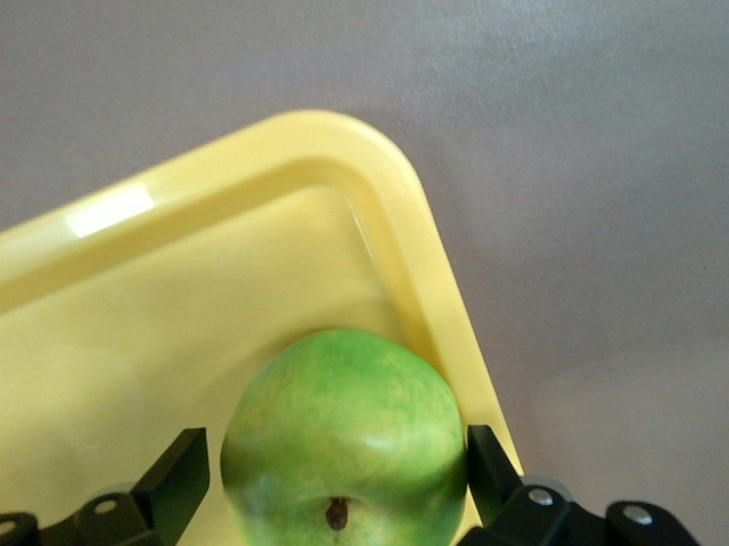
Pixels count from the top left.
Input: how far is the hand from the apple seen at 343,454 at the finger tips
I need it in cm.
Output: 4.7 centimeters, roughly.
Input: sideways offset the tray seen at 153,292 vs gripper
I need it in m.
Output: About 0.073 meters to the left.
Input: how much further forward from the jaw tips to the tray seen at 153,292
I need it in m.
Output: Something like 0.015 meters.
